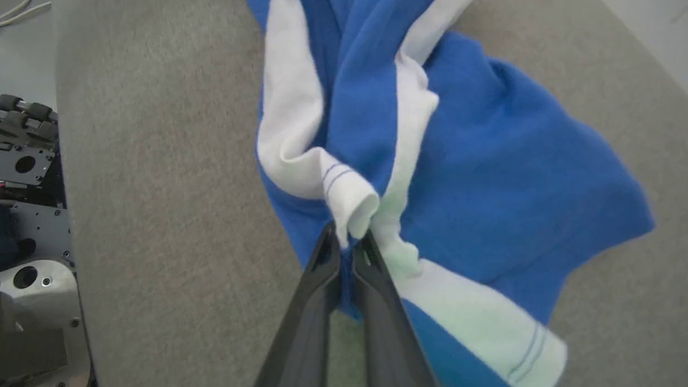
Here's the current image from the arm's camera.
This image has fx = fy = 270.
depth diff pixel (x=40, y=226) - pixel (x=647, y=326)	19.2 centimeters
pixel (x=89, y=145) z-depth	15.5 centimeters
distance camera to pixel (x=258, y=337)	12.6 centimeters
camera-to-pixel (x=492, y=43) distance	19.3 centimeters
